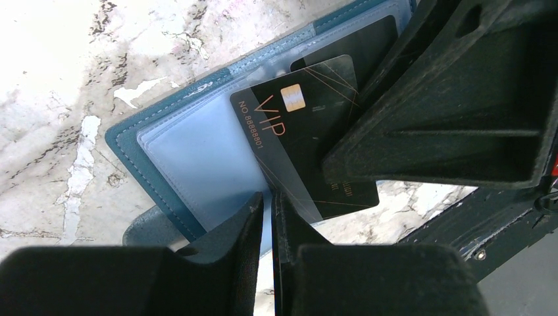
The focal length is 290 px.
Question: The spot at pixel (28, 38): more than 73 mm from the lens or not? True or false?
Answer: true

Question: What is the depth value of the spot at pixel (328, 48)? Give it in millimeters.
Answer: About 129 mm from the camera.

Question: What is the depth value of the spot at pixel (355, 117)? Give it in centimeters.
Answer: Looks like 14.0 cm.

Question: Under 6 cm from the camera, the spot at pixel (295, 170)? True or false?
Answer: false

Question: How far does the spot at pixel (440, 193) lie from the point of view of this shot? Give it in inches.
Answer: Roughly 8.5 in.

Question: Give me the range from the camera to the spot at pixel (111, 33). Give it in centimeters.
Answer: It's 10.5 cm away.

